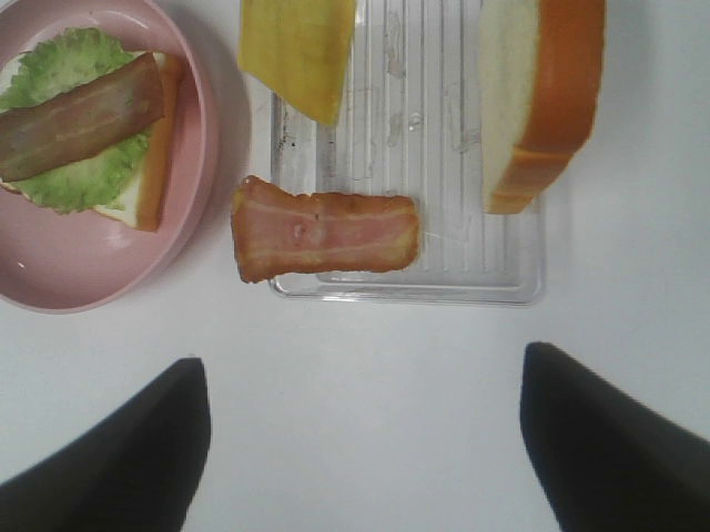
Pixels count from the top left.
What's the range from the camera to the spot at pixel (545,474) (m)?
Somewhere near 0.107 meters.
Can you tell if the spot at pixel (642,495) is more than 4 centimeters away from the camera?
yes
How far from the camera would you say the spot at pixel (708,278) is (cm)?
27.8 centimeters or so.
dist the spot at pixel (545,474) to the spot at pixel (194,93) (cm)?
Estimated: 30.6 centimeters.
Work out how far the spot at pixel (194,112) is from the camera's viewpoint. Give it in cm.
34.6 centimeters from the camera.
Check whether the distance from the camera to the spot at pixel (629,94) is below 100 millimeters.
no
